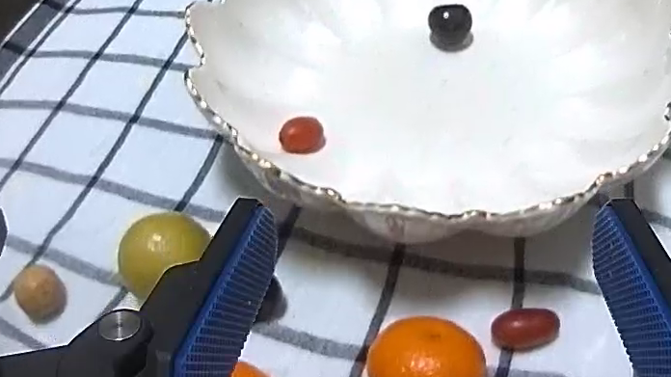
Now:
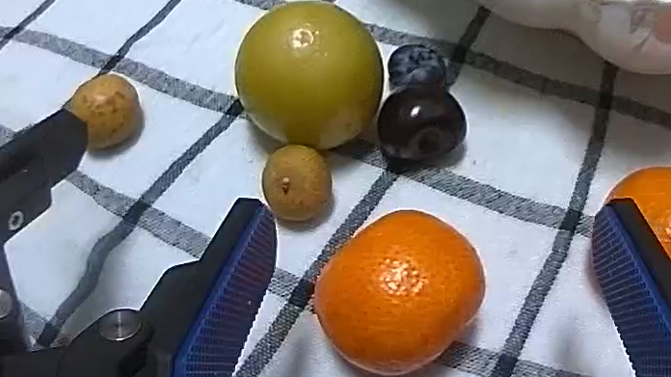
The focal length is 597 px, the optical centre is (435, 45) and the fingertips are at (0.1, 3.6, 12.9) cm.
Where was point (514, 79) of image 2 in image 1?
[326, 248]
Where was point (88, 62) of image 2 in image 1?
[22, 250]
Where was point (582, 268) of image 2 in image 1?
out of view
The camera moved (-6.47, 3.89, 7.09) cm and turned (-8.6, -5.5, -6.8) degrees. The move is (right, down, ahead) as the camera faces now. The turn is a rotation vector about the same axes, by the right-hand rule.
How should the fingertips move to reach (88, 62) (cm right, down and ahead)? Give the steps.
In image 1: (22, 250)
Lens distortion: too large to triangulate
Depth ≈ 21.2 cm
Right of the camera ≈ -14.0 cm
Down from the camera ≈ 0.7 cm
Offset = (right, down, depth) - fingertips = (-14.0, 0.7, 21.2) - (0.1, 3.6, 12.9) = (-14.1, -2.9, 8.3) cm
Between the fingers? no
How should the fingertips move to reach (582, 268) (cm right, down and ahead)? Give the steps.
In image 1: out of view, so can't triangulate
Depth ≈ 17.0 cm
Right of the camera ≈ 4.5 cm
Down from the camera ≈ 6.8 cm
Offset = (right, down, depth) - fingertips = (4.5, 6.8, 17.0) - (0.1, 3.6, 12.9) = (4.4, 3.2, 4.1) cm
Between the fingers? no
